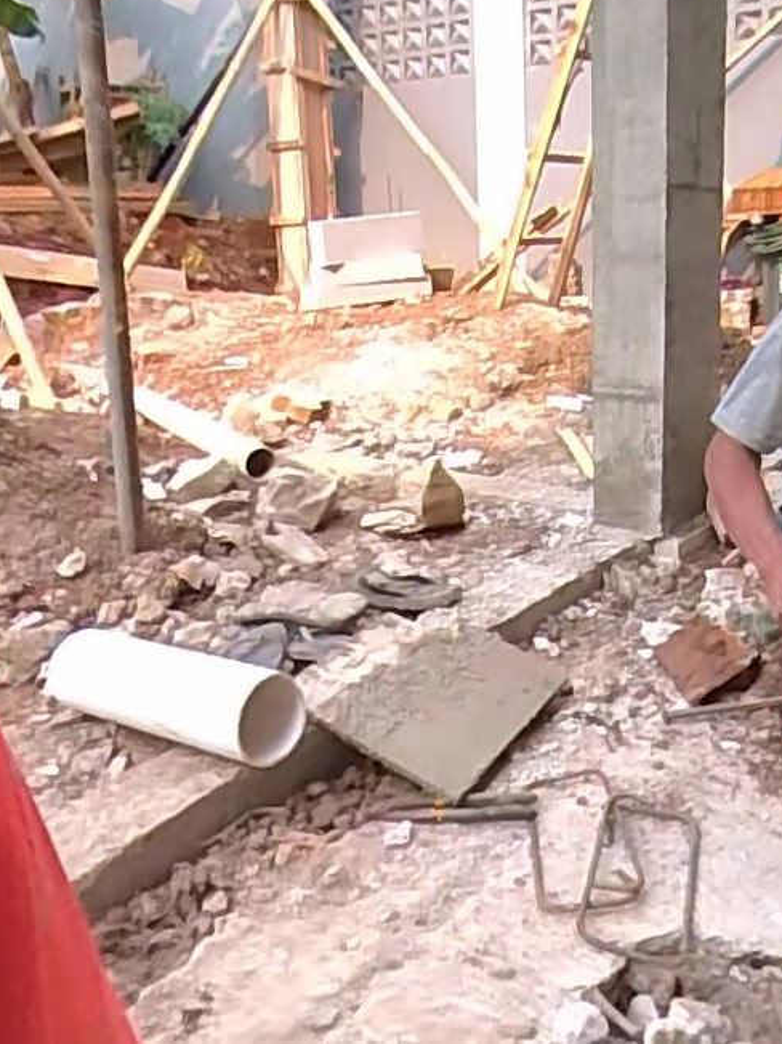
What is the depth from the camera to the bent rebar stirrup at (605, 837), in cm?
108.9
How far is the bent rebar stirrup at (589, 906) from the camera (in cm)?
102.0
